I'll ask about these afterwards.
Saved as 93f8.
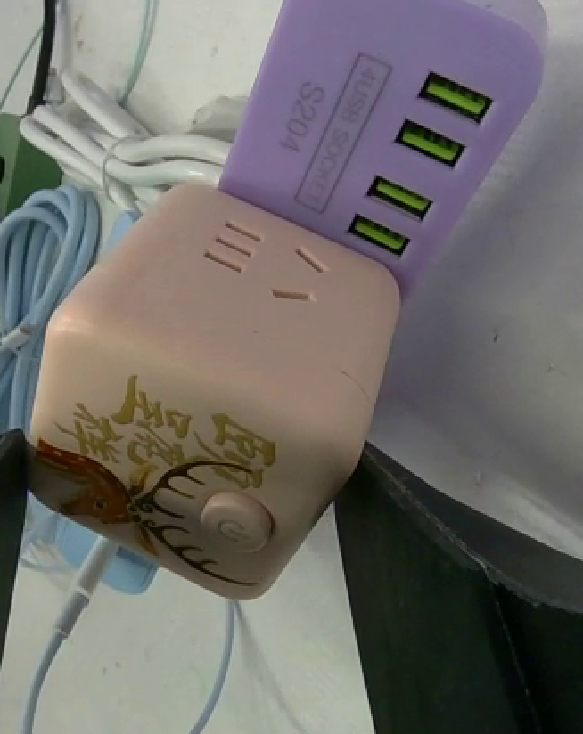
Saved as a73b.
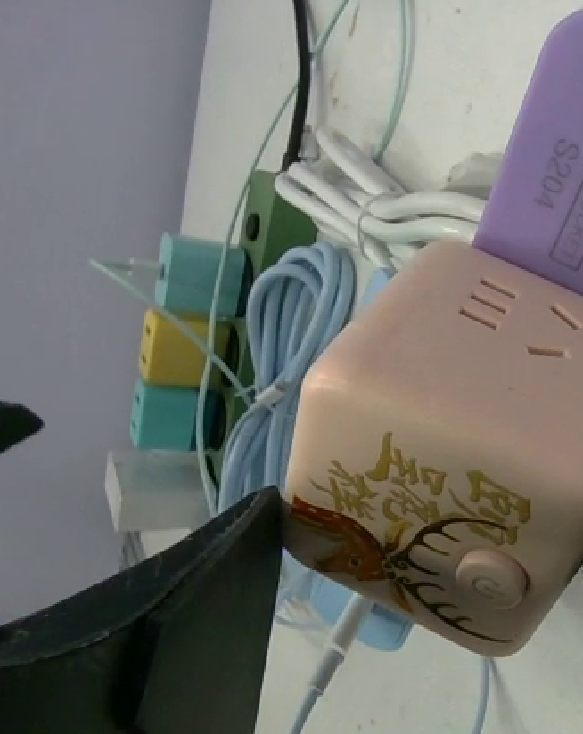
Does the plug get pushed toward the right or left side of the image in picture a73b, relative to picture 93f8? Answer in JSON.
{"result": "right"}

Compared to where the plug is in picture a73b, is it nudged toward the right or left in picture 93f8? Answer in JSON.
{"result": "left"}

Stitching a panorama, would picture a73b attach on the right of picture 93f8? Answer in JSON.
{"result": "no"}

